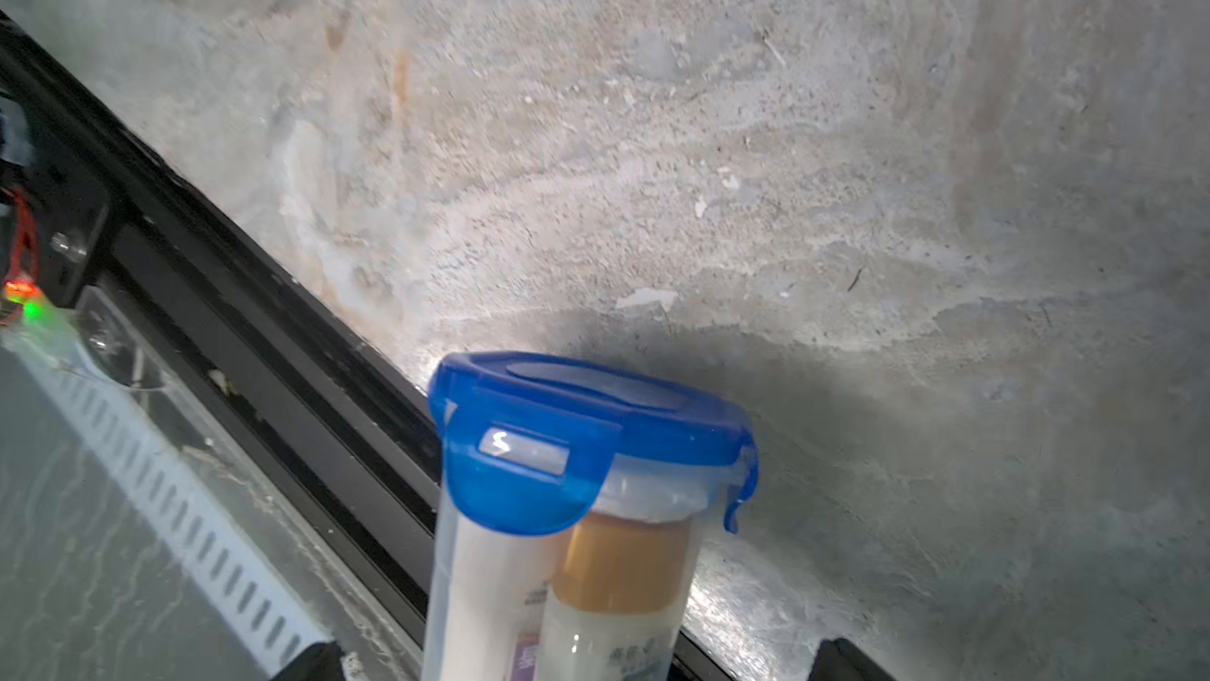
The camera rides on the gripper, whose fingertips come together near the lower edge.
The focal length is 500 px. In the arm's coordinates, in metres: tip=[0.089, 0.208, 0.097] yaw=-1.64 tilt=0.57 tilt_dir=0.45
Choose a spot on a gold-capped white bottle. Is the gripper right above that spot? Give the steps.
Gold-capped white bottle: at (619, 569)
Spot straight below the gripper: (594, 629)
Error right in the image ≈ 0.006 m
Error up in the image ≈ 0.013 m
Image right, in the arm's axes = (cos(yaw), sin(yaw)) = (cos(-1.64), sin(-1.64)) = (-0.069, -0.998)
Image up, in the arm's axes = (-sin(yaw), cos(yaw)) = (0.998, -0.069)
Move = error right × image right + error up × image up = 0.006 × (-0.069, -0.998) + 0.013 × (0.998, -0.069) = (0.013, -0.007) m
Target = tip + move = (0.089, 0.208) + (0.013, -0.007) = (0.102, 0.201) m
Length of the move = √(0.013² + (-0.007)²) = 0.015 m
Lined up (within 0.02 m)? 0.015 < 0.02, so yes
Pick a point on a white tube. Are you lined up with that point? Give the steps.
White tube: at (483, 639)
Spot straight below the gripper: (594, 629)
Error right in the image ≈ -0.025 m
Error up in the image ≈ -0.004 m
Image right, in the arm's axes = (cos(yaw), sin(yaw)) = (cos(-1.64), sin(-1.64)) = (-0.069, -0.998)
Image up, in the arm's axes = (-sin(yaw), cos(yaw)) = (0.998, -0.069)
Move = error right × image right + error up × image up = -0.025 × (-0.069, -0.998) + (-0.004) × (0.998, -0.069) = (-0.002, 0.025) m
Target = tip + move = (0.089, 0.208) + (-0.002, 0.025) = (0.087, 0.233) m
Length of the move = √((-0.002)² + 0.025²) = 0.025 m
Lined up (within 0.02 m)? 0.025 ≥ 0.02, so no
